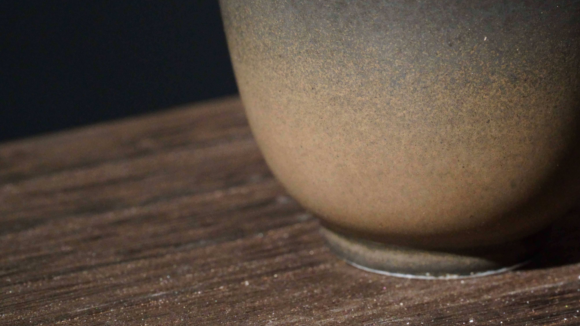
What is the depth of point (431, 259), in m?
0.550
